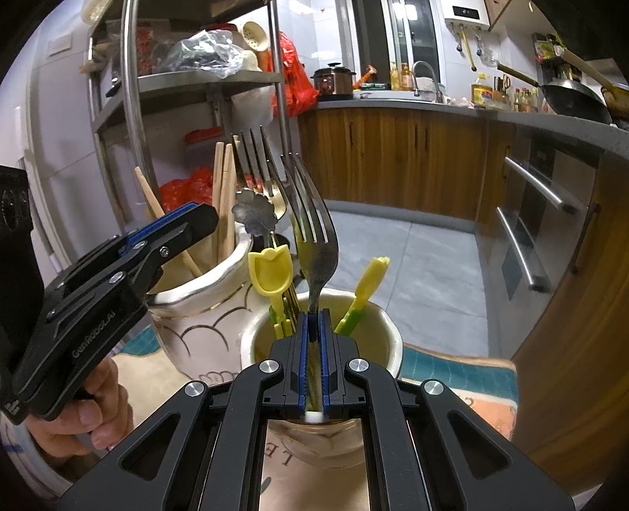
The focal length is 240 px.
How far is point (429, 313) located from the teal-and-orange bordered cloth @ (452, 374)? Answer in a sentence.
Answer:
Taking depth into account, point (429, 313) and the teal-and-orange bordered cloth @ (452, 374) are 788 mm apart.
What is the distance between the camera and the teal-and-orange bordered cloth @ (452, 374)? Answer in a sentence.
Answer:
In this image, the depth of the teal-and-orange bordered cloth @ (452, 374) is roughly 189 mm.
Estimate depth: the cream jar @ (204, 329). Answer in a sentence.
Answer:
The cream jar @ (204, 329) lies at roughly 111 mm from the camera.
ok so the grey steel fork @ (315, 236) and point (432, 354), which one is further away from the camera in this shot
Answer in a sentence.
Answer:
In terms of distance to the camera, between the grey steel fork @ (315, 236) and point (432, 354) the larger belongs to point (432, 354).
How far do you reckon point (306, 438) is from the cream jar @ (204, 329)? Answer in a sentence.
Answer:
Going straight from point (306, 438) to the cream jar @ (204, 329) covers 74 mm.
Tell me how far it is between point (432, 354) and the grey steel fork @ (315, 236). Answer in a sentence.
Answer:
The straight-line distance between point (432, 354) and the grey steel fork @ (315, 236) is 198 mm.
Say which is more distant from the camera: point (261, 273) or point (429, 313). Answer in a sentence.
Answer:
Of the two, point (261, 273) and point (429, 313), the farther is point (429, 313).
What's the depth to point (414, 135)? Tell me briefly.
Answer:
The camera is separated from point (414, 135) by 1179 mm.
